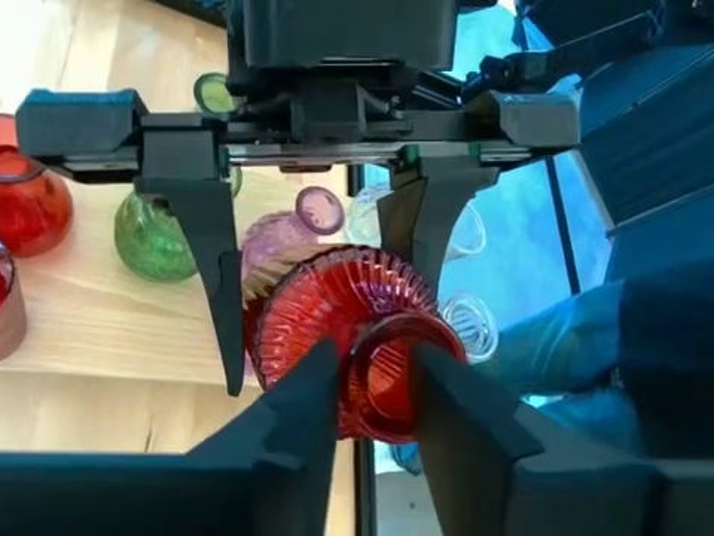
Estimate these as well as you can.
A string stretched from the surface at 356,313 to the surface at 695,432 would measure 33in.
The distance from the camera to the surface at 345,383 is 4in.
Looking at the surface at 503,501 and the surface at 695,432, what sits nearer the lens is the surface at 503,501.
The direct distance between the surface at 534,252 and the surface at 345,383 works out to 86in.
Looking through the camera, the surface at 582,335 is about 39in away.
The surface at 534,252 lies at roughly 85in from the camera.
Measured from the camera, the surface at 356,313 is 5in away.
